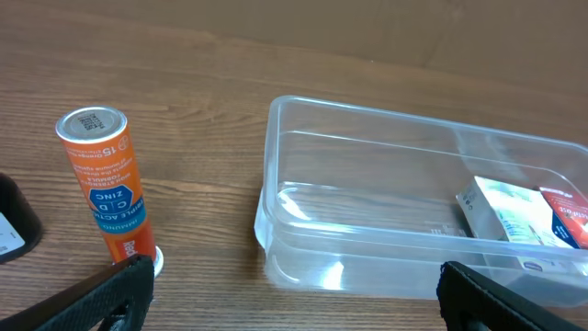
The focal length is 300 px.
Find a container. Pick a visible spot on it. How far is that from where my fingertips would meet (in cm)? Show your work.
Where the fingertips would meet: at (292, 272), depth ≈ 9.5 cm
Container: at (362, 228), depth ≈ 17.4 cm
Ahead = object depth - fingertip depth = 17.4 - 9.5 = 7.9 cm
Right of the fingertips ≈ 4.0 cm
Down from the fingertips ≈ 0.2 cm
Total distance = √(ahead² + right² + down²) = √(7.9² + 4.0² + 0.2²) = 8.9 cm
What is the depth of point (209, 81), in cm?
42.8
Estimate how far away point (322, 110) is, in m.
0.247
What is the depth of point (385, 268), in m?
0.214
